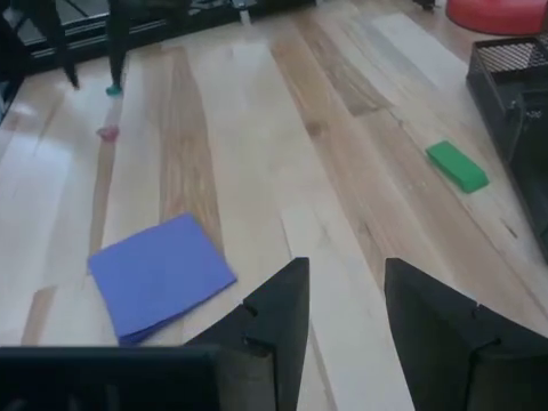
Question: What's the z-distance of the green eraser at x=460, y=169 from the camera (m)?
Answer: roughly 0.267 metres

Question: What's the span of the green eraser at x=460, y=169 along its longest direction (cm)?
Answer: roughly 5.0 centimetres

